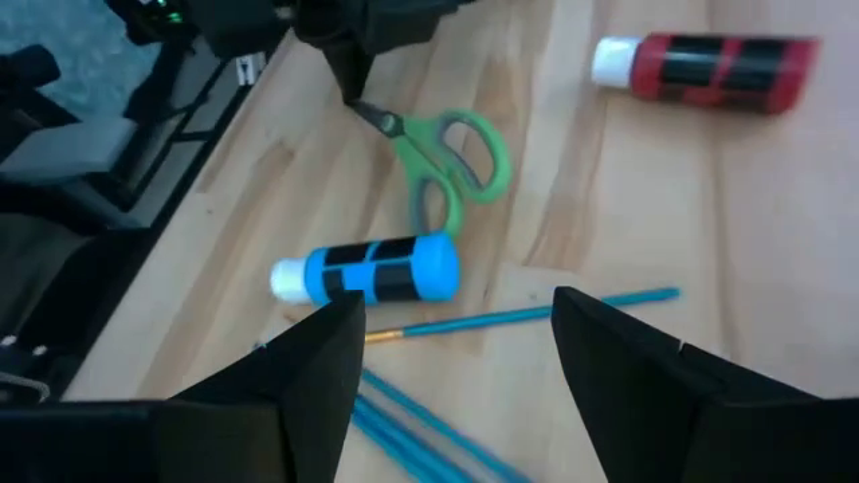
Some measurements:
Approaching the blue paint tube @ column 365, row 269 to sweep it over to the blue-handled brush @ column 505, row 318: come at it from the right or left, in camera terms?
left

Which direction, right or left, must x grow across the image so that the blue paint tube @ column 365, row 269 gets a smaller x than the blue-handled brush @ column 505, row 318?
right

